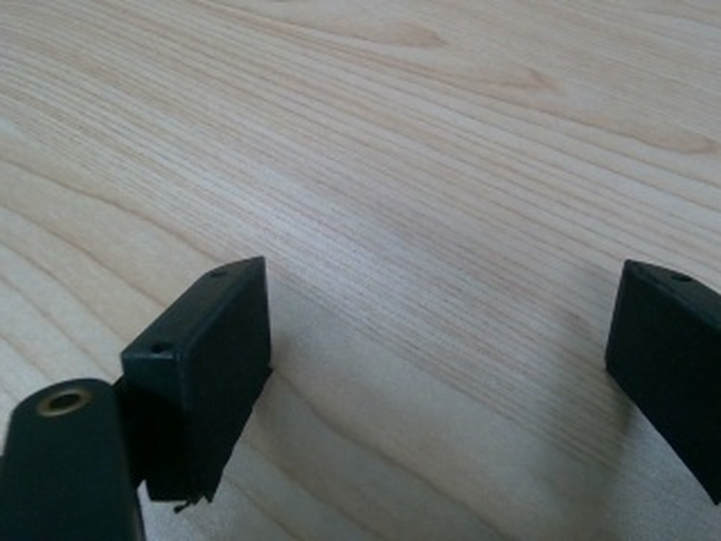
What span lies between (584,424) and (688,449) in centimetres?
3.0

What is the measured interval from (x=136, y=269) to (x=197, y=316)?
2.31 inches

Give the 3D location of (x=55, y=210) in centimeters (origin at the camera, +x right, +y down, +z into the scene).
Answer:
(-7.6, -1.5, 12.7)

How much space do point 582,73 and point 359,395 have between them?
0.115 m

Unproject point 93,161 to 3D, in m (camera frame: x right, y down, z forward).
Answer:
(-0.071, -0.029, 0.135)

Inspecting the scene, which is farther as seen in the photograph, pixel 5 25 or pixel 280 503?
pixel 5 25

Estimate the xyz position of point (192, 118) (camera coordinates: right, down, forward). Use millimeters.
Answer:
(-47, -43, 140)

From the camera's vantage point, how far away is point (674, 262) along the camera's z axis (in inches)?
4.33

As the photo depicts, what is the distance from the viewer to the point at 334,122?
0.136 m

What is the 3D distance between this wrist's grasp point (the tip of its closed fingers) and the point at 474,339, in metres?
0.014

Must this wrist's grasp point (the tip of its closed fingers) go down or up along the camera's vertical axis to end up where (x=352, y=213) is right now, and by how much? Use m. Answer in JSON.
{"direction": "up", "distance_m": 0.021}

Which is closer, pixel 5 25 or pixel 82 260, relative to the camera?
pixel 82 260

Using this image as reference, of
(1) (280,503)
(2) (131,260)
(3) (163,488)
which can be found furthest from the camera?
(2) (131,260)

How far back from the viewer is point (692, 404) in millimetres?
64

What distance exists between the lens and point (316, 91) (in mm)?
143

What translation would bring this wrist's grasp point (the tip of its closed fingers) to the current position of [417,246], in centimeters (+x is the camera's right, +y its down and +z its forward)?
(-0.2, -1.2, 0.5)

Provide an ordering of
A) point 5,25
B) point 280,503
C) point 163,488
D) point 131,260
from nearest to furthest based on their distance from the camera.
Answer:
point 163,488, point 280,503, point 131,260, point 5,25

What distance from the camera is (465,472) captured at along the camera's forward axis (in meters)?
0.092

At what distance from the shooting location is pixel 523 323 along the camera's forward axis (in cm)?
10.5

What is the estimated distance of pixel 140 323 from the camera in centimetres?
11.1

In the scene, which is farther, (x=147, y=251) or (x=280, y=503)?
(x=147, y=251)

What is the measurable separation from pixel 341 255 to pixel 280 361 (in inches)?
1.11

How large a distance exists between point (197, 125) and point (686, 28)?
154 millimetres

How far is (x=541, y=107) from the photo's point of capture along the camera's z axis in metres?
0.135

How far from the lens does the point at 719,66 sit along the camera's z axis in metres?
0.139

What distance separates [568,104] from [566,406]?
86 millimetres

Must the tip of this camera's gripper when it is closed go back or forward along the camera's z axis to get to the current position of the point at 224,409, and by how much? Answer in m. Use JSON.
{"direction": "back", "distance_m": 0.039}
